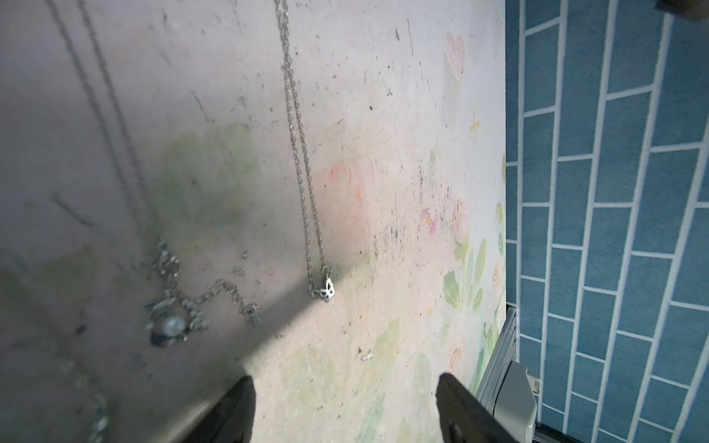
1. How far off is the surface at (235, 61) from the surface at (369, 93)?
around 7.0 centimeters
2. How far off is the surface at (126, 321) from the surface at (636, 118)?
around 46.7 centimeters
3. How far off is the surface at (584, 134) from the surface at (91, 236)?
around 46.0 centimeters
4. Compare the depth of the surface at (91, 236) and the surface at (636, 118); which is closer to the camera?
the surface at (91, 236)
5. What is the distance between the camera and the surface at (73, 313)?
around 6.1 centimeters
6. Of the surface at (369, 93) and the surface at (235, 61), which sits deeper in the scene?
the surface at (369, 93)
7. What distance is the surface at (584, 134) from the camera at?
around 31.4 centimeters
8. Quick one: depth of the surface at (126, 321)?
around 6.9 centimeters
